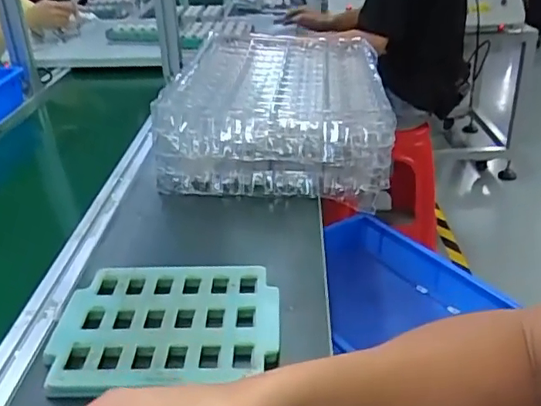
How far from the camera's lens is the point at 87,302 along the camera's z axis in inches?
23.56

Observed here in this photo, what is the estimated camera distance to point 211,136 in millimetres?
797

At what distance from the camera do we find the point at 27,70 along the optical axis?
130.8 centimetres

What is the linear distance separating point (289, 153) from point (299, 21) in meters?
0.974

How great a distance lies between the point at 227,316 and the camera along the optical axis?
592 mm

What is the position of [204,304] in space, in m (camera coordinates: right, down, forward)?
(-0.072, 0.110, 0.596)

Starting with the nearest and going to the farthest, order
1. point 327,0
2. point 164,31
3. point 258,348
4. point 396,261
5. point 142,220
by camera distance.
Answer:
point 258,348
point 142,220
point 396,261
point 164,31
point 327,0

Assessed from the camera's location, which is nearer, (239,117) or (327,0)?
(239,117)

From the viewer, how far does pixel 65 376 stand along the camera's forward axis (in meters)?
0.506

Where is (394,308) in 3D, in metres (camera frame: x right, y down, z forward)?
(0.229, 0.194, 1.013)

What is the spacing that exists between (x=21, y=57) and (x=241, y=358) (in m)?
1.057

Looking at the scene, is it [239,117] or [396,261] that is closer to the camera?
[239,117]

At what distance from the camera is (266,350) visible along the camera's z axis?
21.16 inches

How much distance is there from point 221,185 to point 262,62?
41.2cm

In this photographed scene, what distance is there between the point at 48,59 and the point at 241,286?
120.9 cm

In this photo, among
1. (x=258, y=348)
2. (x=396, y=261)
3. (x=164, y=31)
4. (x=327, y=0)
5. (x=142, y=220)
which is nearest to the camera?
(x=258, y=348)

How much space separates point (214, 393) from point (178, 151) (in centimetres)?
55.1

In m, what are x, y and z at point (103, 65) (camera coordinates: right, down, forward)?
(-0.461, -0.381, 1.529)

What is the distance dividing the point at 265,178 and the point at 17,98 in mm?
676

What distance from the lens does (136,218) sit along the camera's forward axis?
0.772 m

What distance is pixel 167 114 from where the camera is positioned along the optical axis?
80.4 cm

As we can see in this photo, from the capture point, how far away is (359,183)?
82.3cm
